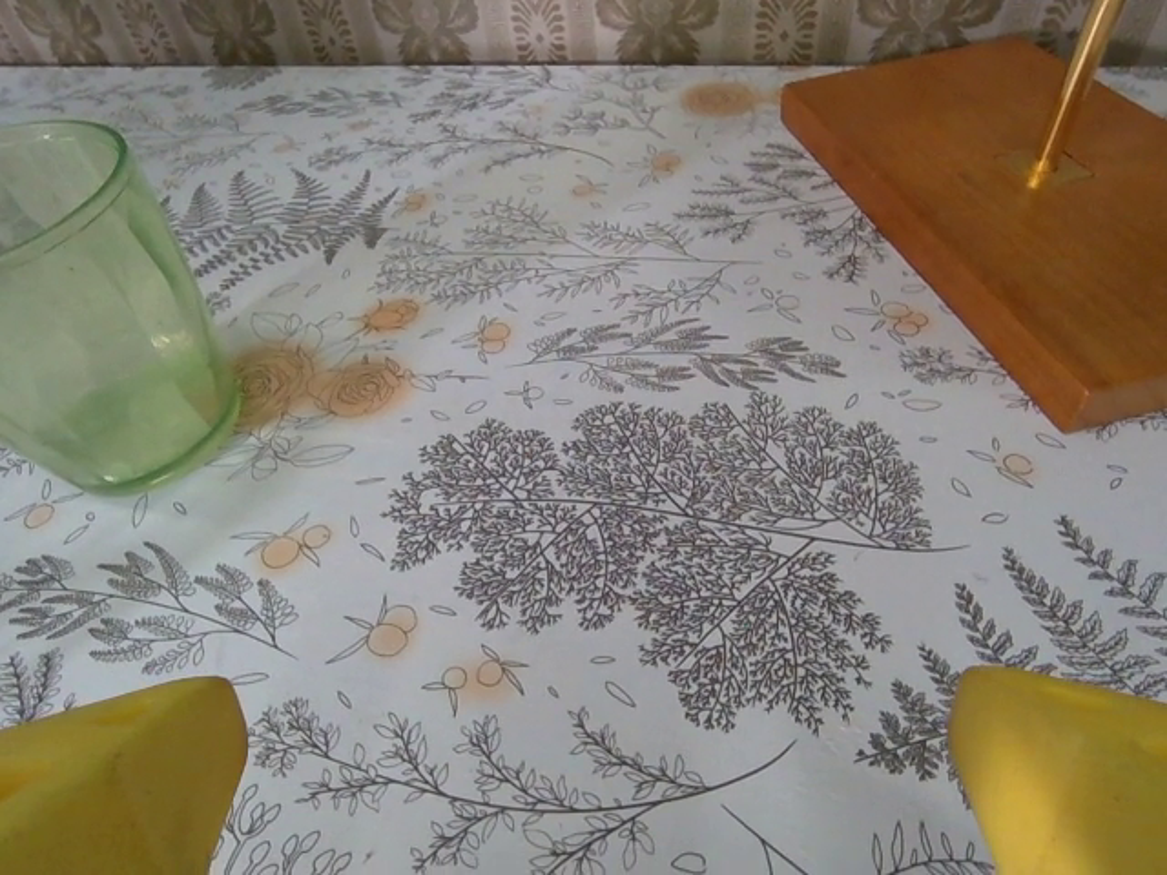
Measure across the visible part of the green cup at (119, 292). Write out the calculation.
Actual size ≈ 10.6 cm
Edge pixels: (119, 135), (119, 491)
Size in the image = 491 - 135 = 356 px
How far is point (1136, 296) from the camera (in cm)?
22.2
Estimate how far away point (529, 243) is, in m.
0.300
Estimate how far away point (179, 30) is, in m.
0.476
